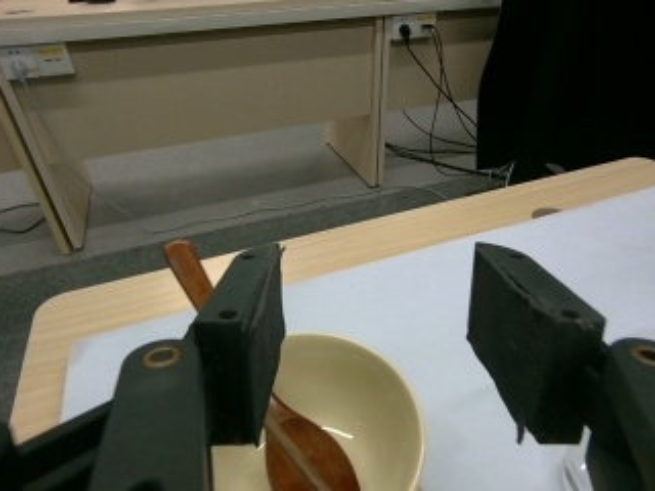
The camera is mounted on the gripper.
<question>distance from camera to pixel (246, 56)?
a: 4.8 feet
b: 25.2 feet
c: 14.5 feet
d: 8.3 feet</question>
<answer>a</answer>
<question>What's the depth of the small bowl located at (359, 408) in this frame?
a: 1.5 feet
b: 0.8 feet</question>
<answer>b</answer>
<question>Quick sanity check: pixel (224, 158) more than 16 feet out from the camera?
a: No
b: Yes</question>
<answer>a</answer>
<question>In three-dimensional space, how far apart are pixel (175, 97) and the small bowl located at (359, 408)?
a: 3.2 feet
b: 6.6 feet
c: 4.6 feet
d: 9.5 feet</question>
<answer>c</answer>
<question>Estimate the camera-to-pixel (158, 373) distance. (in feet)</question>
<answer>0.2 feet</answer>
